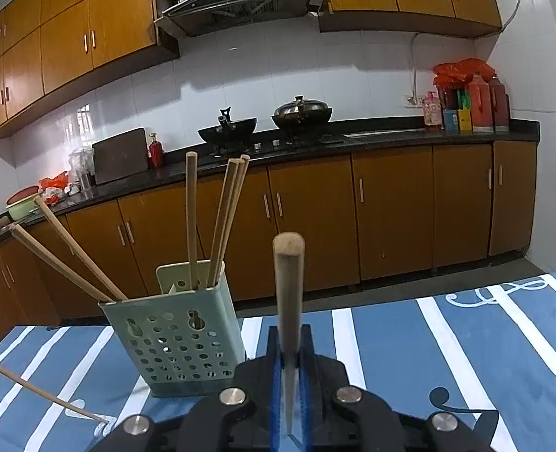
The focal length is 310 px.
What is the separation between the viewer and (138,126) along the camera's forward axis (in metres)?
1.824

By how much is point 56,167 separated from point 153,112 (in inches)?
35.87

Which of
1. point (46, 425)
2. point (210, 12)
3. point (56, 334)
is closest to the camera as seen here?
point (46, 425)

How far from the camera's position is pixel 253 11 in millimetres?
1452

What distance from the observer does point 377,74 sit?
1732 mm

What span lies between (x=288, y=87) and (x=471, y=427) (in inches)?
74.08

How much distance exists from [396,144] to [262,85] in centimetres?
90.8

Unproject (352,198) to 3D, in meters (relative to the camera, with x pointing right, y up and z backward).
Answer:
(0.344, 0.130, -1.408)

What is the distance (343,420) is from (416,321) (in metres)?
0.365

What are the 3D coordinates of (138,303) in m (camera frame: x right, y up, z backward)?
(-0.133, -0.070, -0.266)

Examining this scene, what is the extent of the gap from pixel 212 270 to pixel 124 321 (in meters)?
0.115

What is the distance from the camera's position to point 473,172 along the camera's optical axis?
1352 mm

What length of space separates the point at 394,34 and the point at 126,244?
6.682 ft

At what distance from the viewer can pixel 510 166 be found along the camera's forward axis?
52.30 inches

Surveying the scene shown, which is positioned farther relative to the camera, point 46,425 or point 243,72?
point 243,72

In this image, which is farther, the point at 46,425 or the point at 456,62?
the point at 456,62

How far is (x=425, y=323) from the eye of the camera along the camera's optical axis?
1.220ft

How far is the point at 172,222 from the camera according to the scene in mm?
1438

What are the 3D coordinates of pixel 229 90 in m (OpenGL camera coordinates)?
(-0.300, 0.838, -1.774)

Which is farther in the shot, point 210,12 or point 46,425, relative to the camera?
point 210,12

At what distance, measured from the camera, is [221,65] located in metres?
1.725

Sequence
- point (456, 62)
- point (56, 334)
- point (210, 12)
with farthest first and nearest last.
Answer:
point (456, 62), point (210, 12), point (56, 334)

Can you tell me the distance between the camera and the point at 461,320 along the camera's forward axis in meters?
0.359
